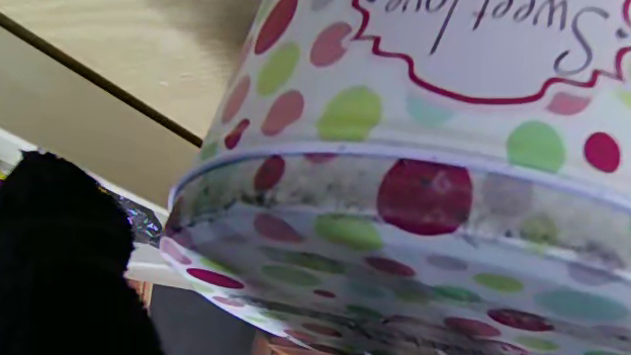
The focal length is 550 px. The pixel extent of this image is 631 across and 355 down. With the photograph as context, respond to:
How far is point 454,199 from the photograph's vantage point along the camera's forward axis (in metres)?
0.075

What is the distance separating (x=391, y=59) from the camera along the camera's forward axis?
0.089 metres

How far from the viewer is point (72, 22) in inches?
7.90

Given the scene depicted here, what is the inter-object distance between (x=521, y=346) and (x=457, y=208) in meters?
0.053

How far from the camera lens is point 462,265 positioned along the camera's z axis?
0.267 feet

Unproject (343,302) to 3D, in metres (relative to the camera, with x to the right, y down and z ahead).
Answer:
(0.006, 0.027, 0.116)

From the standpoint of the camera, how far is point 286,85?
0.319 feet

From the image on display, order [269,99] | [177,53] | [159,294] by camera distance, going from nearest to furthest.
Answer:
[269,99] < [177,53] < [159,294]

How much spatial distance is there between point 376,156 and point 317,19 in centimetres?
3.4

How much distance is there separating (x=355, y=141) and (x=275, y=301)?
6.1cm

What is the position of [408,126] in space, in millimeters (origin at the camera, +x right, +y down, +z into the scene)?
(14, -7, 82)

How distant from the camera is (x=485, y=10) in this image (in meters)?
0.089

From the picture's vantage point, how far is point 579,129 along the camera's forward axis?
0.079 metres

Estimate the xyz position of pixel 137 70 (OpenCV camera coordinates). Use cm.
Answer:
(-6.7, -4.0, 21.8)

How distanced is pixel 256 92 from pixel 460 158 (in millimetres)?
42

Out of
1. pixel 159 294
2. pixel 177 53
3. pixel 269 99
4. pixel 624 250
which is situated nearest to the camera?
pixel 624 250

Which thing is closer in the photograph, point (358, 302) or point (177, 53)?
point (358, 302)

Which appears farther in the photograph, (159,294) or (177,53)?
(159,294)

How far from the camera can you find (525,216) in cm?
7.3

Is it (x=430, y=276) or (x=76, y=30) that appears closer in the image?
(x=430, y=276)

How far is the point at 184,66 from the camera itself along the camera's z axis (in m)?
0.203

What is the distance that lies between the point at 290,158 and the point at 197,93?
0.142 m
